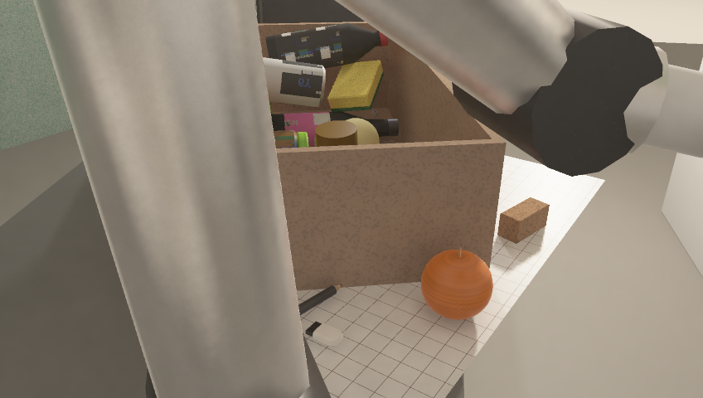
Quick one: depth of the bottle located at (325,45)?
A) 40 cm
B) 105 cm
C) 65 cm
Answer:
B) 105 cm
Check: the box located at (523,220) nearer than 200 cm to camera?
A) No
B) Yes
Answer:
B) Yes
At what distance from the camera does the can located at (294,82) appear?
A) 179 cm
B) 95 cm
Answer:
B) 95 cm
Depth of the sponge located at (356,86) from the viewer?
A) 104 cm
B) 47 cm
C) 228 cm
D) 501 cm
Answer:
A) 104 cm
Depth of point (174,303) from the viewer?
A) 27 cm
B) 6 cm
C) 12 cm
Answer:
A) 27 cm
Where along the depth axis is point (286,199), counting from the camera?
A) 263 cm
B) 131 cm
C) 66 cm
Answer:
C) 66 cm
What's the spatial distance between the sponge located at (356,86) and point (383,186)?
A) 64 cm
B) 41 cm
Answer:
B) 41 cm
